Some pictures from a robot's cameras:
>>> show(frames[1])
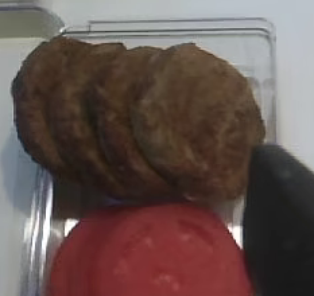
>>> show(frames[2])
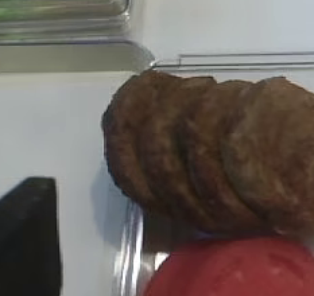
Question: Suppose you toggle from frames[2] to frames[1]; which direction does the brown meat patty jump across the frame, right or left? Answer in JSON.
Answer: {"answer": "left"}

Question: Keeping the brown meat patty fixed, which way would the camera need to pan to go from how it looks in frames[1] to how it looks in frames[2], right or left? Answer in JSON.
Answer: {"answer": "left"}

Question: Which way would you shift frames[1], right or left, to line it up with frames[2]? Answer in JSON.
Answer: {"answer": "right"}

